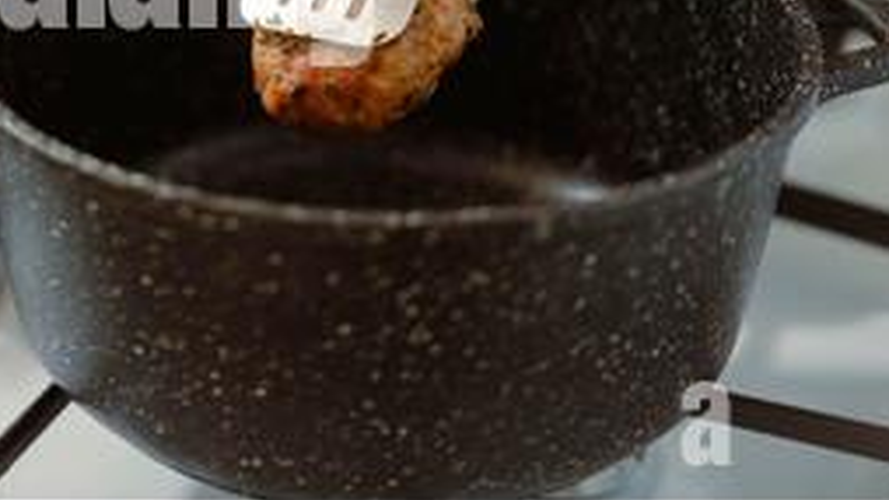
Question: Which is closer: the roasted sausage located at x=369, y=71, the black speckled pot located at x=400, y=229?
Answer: The black speckled pot

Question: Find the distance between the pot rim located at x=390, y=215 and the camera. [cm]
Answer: Approx. 65.5 cm

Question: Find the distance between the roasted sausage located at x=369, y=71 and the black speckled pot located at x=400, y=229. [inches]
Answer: Approx. 4.9 in

